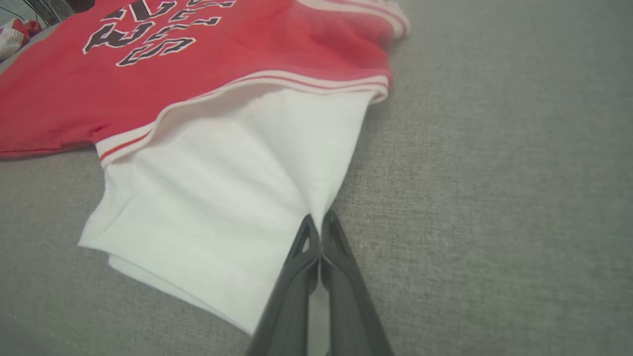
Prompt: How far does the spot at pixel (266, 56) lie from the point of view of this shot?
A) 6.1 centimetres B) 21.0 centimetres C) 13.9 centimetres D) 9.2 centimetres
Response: C)

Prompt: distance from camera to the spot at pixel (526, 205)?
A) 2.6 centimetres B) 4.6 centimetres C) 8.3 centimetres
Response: C)

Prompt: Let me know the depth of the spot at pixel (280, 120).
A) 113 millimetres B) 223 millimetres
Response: A)

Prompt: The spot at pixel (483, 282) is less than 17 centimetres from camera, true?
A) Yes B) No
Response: A)

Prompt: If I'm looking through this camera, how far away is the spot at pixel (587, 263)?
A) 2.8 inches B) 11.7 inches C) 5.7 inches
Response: A)

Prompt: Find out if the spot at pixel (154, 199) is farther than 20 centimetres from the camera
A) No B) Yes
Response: A)

